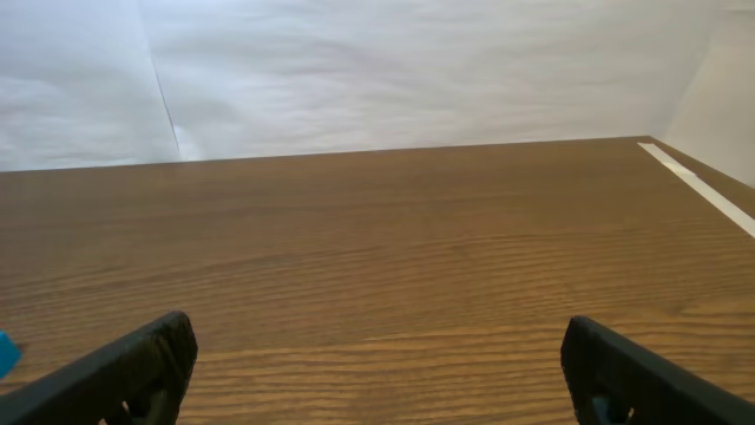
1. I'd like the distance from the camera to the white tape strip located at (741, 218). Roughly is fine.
about 45 centimetres
